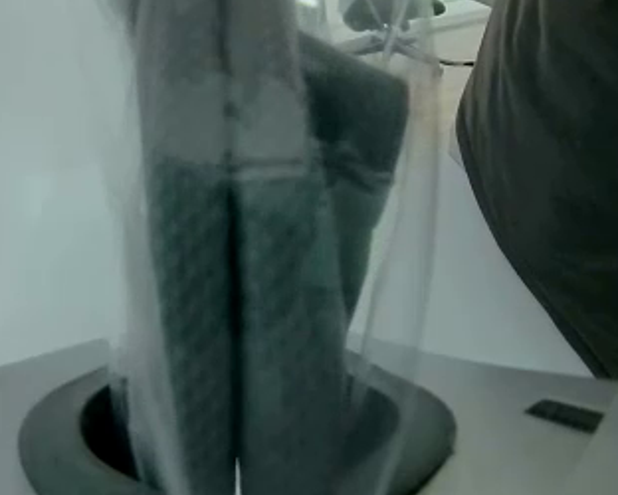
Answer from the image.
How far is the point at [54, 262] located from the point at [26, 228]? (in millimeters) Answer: ~110 millimetres
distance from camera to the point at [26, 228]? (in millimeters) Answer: Approximately 345 millimetres.
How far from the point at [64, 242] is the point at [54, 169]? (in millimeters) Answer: My estimate is 215 millimetres.
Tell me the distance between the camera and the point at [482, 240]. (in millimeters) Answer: Roughly 283 millimetres from the viewpoint.
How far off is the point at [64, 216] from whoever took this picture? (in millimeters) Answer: The point at [64, 216] sits about 366 millimetres away.
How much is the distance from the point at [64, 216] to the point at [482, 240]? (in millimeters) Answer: roughly 547 millimetres
